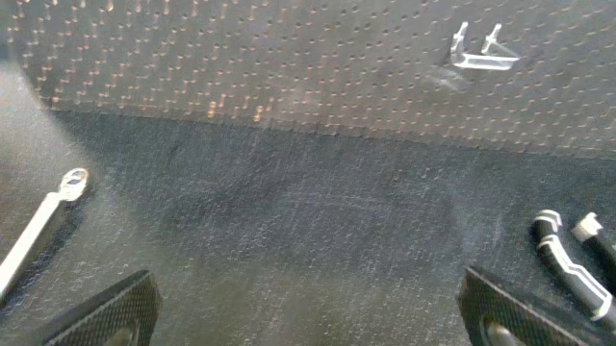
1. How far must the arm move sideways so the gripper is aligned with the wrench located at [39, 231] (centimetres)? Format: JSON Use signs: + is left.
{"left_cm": 20.9}
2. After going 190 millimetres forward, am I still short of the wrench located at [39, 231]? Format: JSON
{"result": false}
